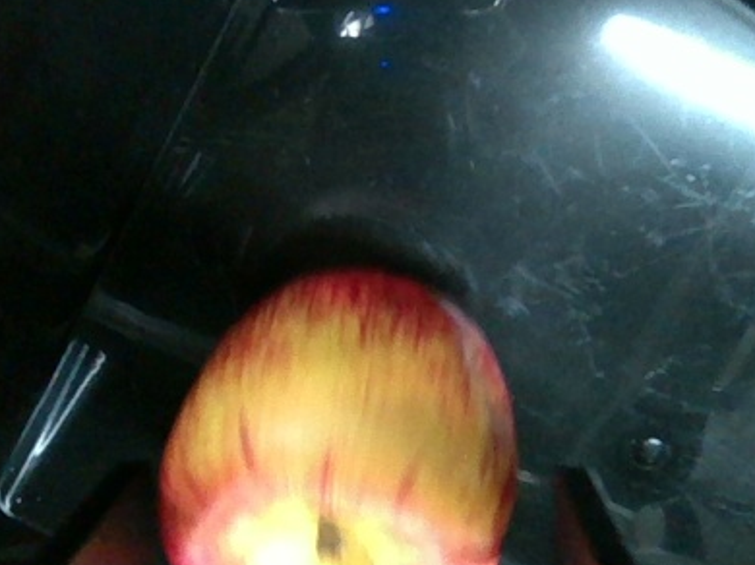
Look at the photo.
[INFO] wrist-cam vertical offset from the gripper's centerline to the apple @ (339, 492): 2.2 cm up
